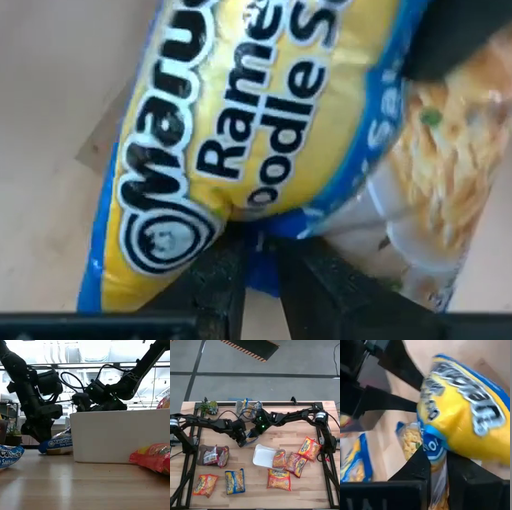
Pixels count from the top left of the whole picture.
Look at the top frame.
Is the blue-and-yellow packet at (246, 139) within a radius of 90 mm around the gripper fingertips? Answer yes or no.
yes
